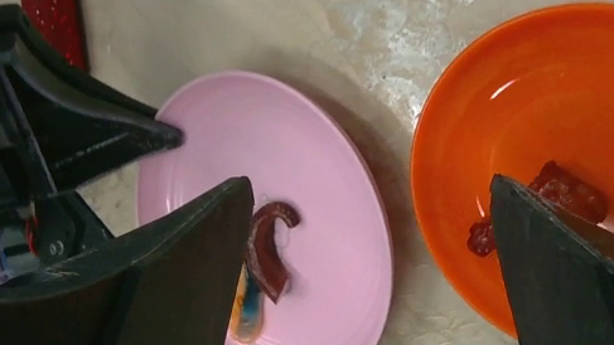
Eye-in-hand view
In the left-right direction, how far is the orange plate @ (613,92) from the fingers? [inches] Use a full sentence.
The lateral move that lines the hand up with the orange plate @ (613,92) is 4.0 inches to the right.
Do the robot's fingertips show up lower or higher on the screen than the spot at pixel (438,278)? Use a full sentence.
In the photo, the robot's fingertips appear higher than the spot at pixel (438,278).
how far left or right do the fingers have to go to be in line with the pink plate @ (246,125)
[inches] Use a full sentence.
Lining my fingers up with the pink plate @ (246,125) takes a sideways move of 3.1 inches to the left.
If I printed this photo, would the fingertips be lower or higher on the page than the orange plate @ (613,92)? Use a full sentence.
In the photo, the fingertips appear lower than the orange plate @ (613,92).
